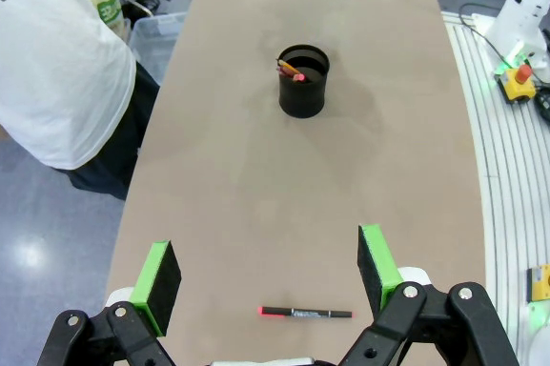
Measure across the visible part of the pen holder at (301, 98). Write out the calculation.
True span ≈ 12.3 cm
Edges: (304, 45), (304, 117)
Span in the image = 117 - 45 = 72 px
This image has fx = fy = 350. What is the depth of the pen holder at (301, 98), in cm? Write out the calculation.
Distance from the camera = focal length · true span / span in the image = 350 · 12.3 / 72 = 59.8 cm
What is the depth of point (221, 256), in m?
0.500
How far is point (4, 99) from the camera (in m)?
0.510
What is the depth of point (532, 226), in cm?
59.3
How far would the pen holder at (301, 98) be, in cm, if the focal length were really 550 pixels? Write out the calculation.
Distance from the camera = focal length · true span / span in the image = 550 · 12.3 / 72 = 94.0 cm
